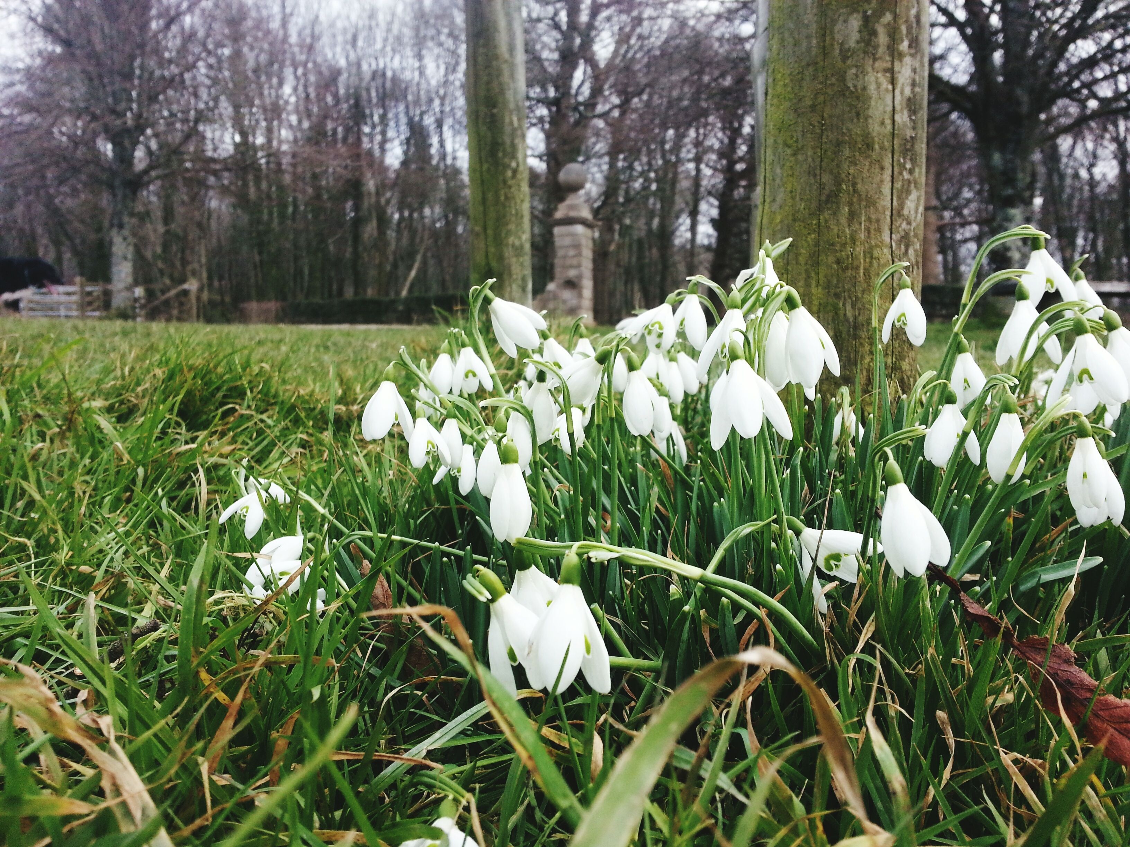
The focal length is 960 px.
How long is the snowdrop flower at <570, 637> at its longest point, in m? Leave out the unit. 0.031
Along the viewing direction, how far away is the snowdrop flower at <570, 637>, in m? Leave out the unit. 0.230
